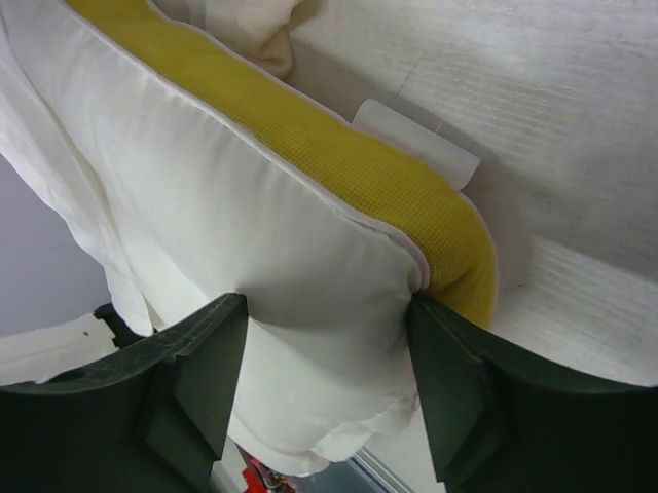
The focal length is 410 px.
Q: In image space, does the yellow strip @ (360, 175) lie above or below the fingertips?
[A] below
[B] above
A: [B] above
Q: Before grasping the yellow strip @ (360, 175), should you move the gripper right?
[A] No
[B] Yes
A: [B] Yes
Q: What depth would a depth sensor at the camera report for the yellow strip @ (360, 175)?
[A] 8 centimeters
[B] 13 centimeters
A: [B] 13 centimeters
